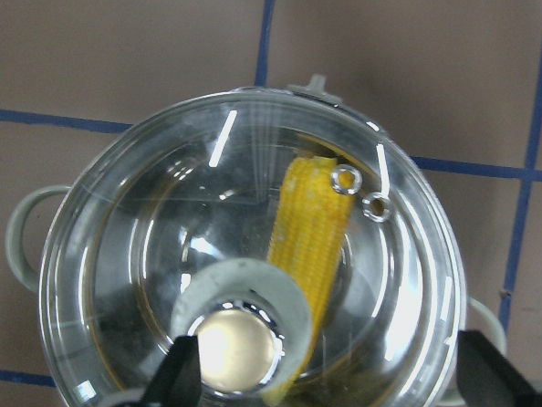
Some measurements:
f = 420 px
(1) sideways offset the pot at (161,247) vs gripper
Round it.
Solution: Left 0.11 m.
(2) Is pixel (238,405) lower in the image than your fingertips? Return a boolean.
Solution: True.
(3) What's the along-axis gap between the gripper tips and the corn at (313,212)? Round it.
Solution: 0.12 m.
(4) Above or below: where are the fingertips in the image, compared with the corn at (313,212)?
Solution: Below.
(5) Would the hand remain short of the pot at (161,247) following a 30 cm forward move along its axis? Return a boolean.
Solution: False
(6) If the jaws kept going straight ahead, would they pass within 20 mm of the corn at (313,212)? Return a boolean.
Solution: False
